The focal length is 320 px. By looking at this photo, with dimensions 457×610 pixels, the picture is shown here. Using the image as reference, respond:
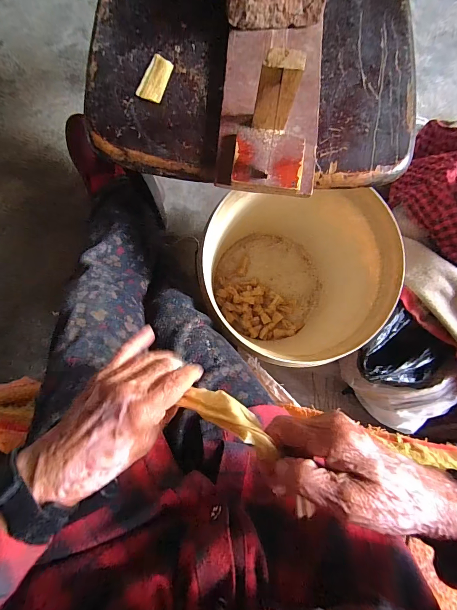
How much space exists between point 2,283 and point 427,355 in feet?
3.058

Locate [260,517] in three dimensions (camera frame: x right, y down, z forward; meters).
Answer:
(0.029, 0.194, 0.292)

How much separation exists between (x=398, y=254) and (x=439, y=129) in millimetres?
463

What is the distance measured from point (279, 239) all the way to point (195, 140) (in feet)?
1.495

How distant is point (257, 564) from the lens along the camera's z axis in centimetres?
25.4

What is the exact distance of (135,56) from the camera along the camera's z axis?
1.331ft

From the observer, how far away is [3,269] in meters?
0.794

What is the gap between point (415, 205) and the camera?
613mm

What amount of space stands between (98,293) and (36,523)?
246mm

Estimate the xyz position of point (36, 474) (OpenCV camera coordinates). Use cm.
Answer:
(-13.4, 11.8, 22.3)

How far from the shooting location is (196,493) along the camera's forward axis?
315mm

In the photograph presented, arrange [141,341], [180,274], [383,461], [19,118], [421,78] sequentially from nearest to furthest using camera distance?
[383,461], [141,341], [180,274], [19,118], [421,78]

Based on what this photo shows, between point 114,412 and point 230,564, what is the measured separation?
15.1 cm

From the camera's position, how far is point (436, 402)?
531 mm

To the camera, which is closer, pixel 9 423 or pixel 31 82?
pixel 9 423

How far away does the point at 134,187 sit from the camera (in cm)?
57.2

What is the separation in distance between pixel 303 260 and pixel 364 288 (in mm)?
266

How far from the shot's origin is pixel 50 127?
858 millimetres

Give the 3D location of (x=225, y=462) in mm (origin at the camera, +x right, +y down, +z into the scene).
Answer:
(-3, 160, 324)

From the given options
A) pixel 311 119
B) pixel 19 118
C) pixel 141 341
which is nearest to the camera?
pixel 141 341

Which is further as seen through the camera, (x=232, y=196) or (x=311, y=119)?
(x=232, y=196)

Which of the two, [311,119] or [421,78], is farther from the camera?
[421,78]

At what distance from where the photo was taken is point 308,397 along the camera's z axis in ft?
2.466
